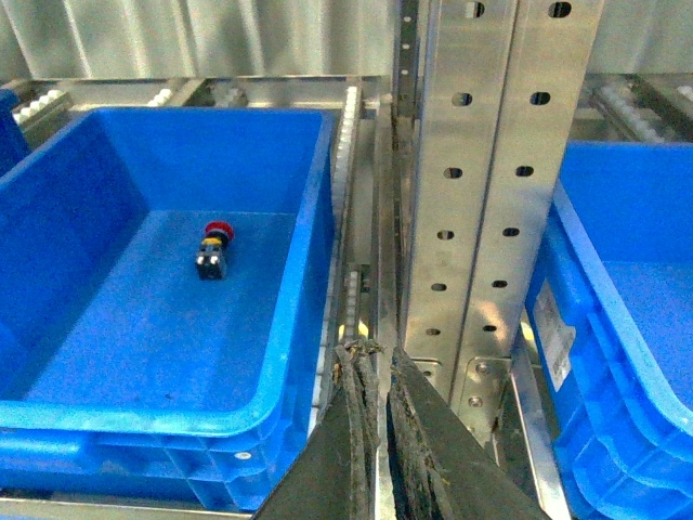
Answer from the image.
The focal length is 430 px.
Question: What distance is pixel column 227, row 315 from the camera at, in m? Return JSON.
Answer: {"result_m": 0.530}

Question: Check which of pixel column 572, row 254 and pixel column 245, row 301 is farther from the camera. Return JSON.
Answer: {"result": "pixel column 245, row 301"}

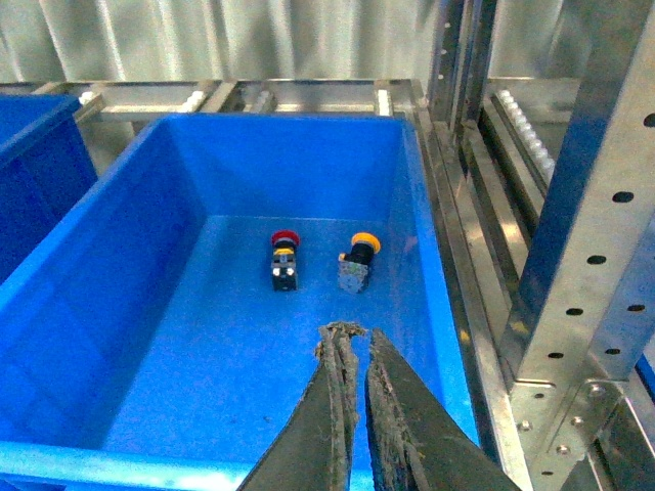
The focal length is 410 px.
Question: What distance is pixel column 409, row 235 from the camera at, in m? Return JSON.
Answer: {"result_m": 0.444}

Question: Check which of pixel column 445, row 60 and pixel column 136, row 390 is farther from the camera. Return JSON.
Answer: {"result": "pixel column 445, row 60"}

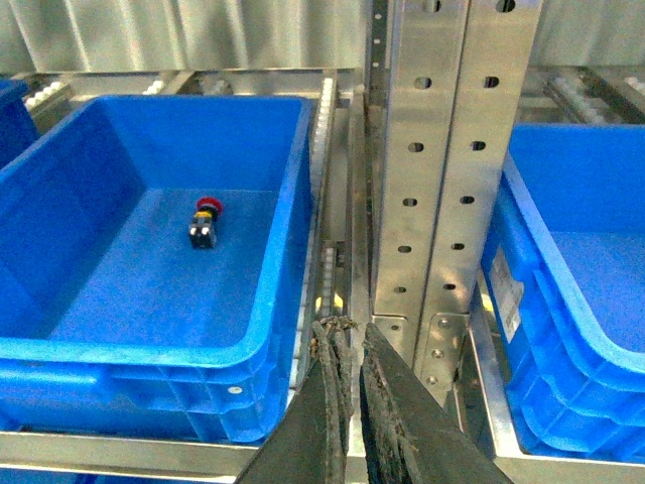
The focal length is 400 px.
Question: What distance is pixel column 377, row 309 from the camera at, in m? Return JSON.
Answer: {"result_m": 0.426}

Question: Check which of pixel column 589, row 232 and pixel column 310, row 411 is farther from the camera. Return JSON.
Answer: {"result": "pixel column 589, row 232"}

